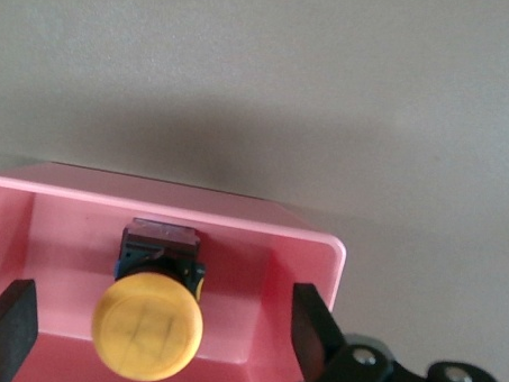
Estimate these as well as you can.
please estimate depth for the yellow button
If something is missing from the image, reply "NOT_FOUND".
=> 14.7 cm
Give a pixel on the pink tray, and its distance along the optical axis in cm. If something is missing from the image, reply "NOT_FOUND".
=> (48,191), 15.3 cm
